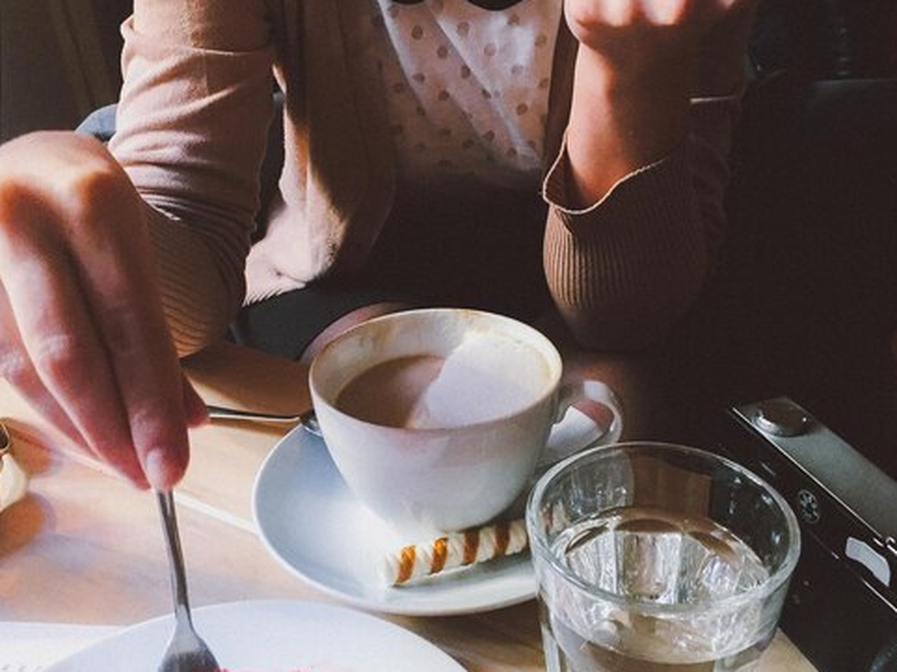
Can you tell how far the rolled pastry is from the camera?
~23.5 inches
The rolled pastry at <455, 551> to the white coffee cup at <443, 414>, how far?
~2.4 inches
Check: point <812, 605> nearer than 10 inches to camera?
Nope
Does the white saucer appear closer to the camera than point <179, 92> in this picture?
Yep
